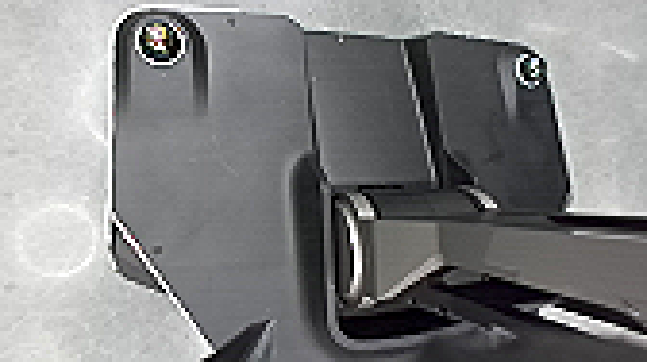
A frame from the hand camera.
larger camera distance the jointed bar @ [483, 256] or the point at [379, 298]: the point at [379, 298]
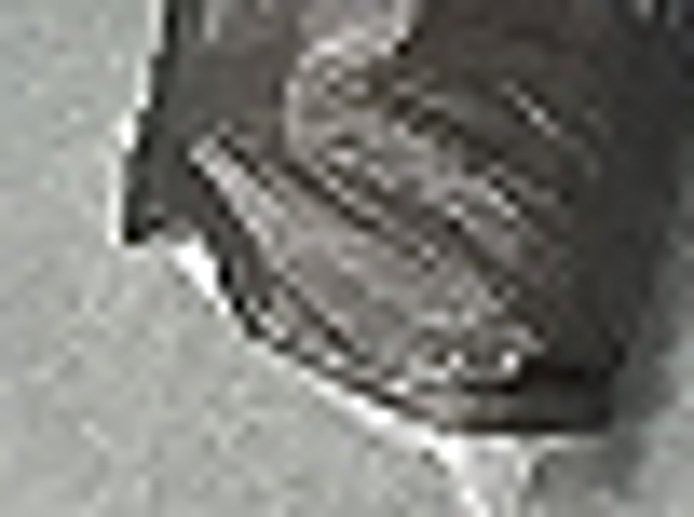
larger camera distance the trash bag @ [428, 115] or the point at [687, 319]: the point at [687, 319]
